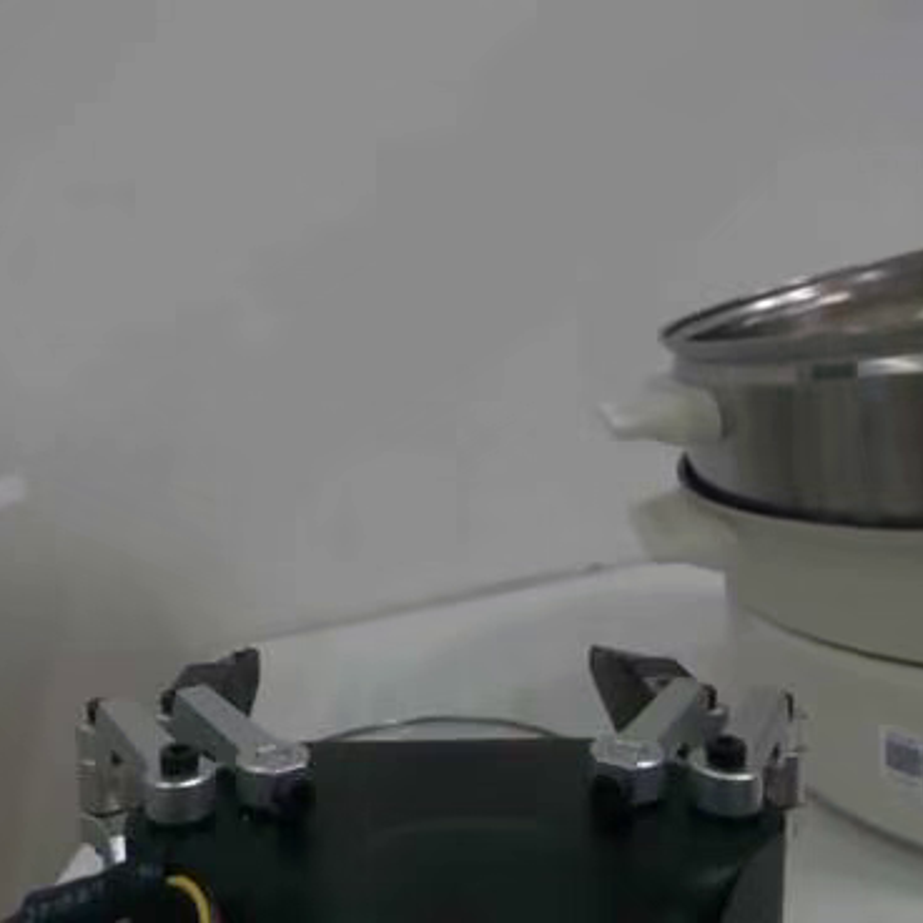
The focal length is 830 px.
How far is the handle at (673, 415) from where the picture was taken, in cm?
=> about 36.0 cm
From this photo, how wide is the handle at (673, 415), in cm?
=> about 5.2 cm
